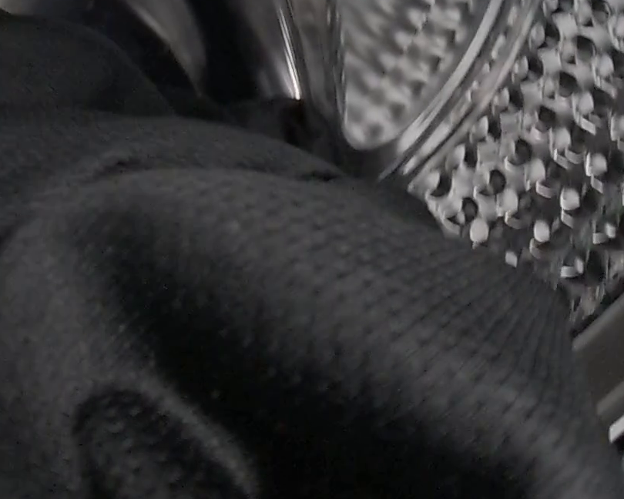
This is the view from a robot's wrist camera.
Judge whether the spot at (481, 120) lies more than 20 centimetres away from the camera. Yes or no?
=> Yes
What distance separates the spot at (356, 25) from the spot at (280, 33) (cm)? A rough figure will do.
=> About 6 centimetres.
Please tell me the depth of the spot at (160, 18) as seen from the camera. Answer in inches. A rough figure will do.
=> Somewhere near 6 inches.
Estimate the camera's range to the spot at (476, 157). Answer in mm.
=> I'd estimate 278 millimetres.
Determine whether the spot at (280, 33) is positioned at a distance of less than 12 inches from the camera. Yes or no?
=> Yes
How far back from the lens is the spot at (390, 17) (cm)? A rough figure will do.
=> Somewhere near 23 centimetres.
